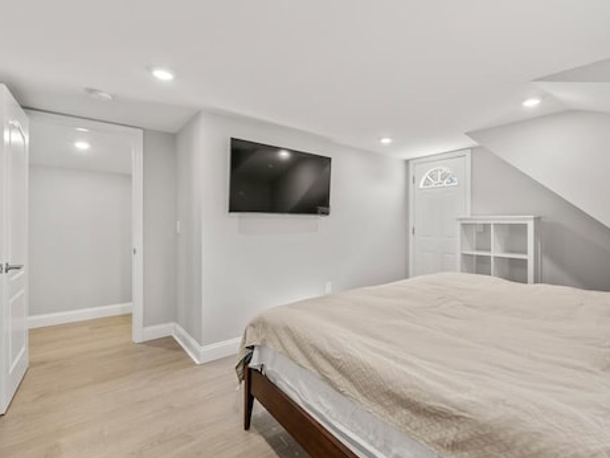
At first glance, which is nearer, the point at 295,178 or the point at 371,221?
the point at 295,178

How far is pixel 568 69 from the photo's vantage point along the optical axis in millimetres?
1776

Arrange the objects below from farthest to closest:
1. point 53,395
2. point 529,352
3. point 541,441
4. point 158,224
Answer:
point 158,224, point 53,395, point 529,352, point 541,441

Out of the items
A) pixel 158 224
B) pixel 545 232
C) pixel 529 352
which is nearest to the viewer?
pixel 529 352

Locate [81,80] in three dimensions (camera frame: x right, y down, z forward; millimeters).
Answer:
(-1509, -1033, 2340)

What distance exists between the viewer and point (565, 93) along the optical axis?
6.68ft

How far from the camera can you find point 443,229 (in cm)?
408

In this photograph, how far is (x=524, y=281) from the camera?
3.29 meters

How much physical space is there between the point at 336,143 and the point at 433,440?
132 inches

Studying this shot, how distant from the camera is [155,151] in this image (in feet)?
11.9

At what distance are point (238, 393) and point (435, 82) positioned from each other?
8.68 ft

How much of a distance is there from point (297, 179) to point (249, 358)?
1953 millimetres

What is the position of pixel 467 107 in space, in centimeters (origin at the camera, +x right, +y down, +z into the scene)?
(141, -104, 253)

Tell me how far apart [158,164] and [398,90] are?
269 cm

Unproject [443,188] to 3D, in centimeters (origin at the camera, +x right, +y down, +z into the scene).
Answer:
(193, -56, 413)

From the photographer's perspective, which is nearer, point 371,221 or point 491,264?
point 491,264

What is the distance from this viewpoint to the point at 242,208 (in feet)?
10.1

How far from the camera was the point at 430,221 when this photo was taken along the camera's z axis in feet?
14.1

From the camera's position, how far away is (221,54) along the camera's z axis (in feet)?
6.18

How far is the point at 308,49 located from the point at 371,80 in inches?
22.0

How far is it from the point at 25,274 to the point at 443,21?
349 cm

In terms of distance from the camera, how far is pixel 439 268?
13.6 feet

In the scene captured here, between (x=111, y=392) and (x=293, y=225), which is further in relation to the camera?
(x=293, y=225)
